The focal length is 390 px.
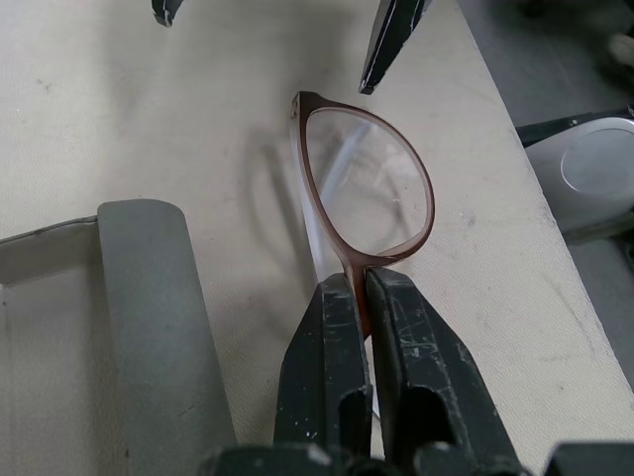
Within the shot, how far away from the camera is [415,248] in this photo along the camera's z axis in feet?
0.434

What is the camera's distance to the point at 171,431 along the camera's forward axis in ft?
0.278

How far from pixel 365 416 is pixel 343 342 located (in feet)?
0.042

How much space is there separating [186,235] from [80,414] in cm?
5.8

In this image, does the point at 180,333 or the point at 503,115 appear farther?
the point at 503,115

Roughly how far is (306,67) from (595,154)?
0.254m

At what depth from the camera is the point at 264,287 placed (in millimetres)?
126

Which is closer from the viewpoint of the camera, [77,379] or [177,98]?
[77,379]

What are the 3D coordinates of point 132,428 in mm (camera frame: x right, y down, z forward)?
(-40, 41, 83)

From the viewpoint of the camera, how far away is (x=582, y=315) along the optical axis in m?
0.133

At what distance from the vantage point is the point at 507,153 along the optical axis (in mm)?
154

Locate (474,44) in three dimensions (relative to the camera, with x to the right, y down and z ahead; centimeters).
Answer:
(7.1, -8.8, 17.3)

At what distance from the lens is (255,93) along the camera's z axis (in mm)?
152

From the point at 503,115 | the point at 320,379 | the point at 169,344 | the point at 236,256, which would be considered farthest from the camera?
the point at 503,115

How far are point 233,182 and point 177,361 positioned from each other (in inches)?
2.67

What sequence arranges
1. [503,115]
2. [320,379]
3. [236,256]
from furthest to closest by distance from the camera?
[503,115], [236,256], [320,379]

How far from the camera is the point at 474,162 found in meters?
0.151

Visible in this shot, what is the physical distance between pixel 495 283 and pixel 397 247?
0.036 meters

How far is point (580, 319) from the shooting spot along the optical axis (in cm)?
13.3

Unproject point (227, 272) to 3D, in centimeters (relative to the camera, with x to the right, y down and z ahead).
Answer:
(-2.9, 1.0, 12.7)

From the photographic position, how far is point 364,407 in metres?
0.063

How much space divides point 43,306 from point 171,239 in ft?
0.162

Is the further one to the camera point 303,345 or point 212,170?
point 212,170
